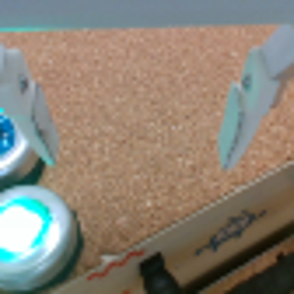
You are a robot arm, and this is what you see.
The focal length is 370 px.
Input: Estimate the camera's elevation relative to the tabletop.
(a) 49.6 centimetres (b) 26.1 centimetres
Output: b
